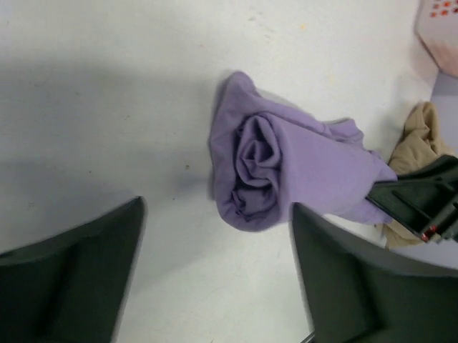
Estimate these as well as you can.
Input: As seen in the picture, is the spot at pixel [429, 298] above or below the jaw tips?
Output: below
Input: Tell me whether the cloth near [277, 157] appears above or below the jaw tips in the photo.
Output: above
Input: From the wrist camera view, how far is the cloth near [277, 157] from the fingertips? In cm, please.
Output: 5.3 cm
